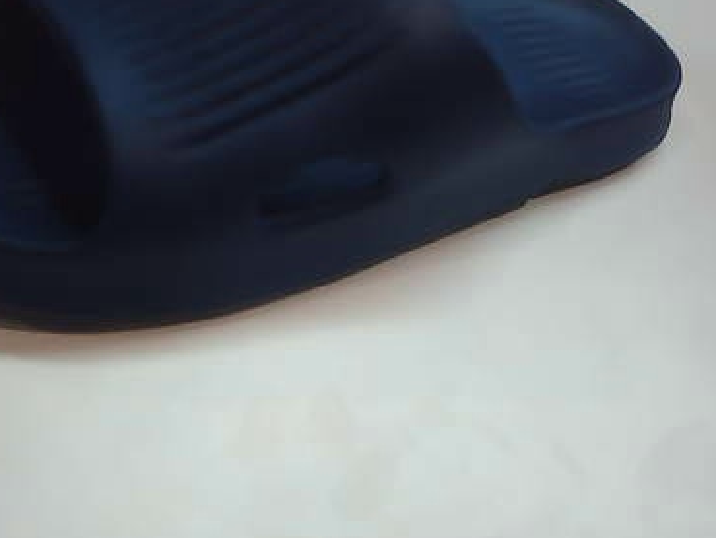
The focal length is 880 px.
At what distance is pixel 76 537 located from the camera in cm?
17.5

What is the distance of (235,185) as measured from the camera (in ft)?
0.662

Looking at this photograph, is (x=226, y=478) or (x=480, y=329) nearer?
(x=226, y=478)

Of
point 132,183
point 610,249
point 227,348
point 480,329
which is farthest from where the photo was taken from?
point 610,249

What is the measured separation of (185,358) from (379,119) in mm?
74

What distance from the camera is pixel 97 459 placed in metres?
0.188

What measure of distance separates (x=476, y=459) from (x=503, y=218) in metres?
0.092

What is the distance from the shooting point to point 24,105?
0.698ft

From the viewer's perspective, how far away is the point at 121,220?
0.193 m

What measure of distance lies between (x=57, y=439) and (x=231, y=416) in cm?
4.0

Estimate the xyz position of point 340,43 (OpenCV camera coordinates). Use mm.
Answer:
(-4, -52, 207)

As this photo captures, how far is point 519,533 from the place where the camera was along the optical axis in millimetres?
206

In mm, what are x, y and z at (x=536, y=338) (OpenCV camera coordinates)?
(49, 19, 250)

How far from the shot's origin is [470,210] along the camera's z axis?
0.862 ft

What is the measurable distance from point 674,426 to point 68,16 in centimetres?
18.6

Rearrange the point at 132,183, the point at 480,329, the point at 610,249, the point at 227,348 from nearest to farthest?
the point at 132,183 < the point at 227,348 < the point at 480,329 < the point at 610,249

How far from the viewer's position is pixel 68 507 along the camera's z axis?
0.586 feet

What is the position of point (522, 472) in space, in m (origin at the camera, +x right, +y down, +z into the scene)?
(0.040, 0.050, 0.218)

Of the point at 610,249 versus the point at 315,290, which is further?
the point at 610,249

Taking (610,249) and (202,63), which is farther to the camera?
(610,249)

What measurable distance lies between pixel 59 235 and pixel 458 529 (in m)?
0.112

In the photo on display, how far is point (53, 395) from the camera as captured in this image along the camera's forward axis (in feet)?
0.641

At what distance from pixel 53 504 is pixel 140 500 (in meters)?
0.018
